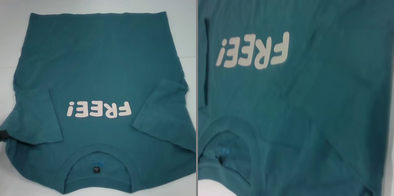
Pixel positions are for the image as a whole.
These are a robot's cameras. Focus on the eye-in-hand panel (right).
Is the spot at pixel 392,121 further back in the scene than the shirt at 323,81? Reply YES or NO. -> NO.
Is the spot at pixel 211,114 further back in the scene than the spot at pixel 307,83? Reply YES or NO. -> YES.
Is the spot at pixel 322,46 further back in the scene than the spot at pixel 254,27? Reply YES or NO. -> NO.
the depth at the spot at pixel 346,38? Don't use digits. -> Thirty centimetres.
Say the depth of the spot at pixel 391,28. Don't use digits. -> Twenty-seven centimetres.
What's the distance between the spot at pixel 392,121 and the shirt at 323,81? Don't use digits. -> Ten centimetres.
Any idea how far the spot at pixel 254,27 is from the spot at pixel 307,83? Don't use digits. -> Sixteen centimetres.
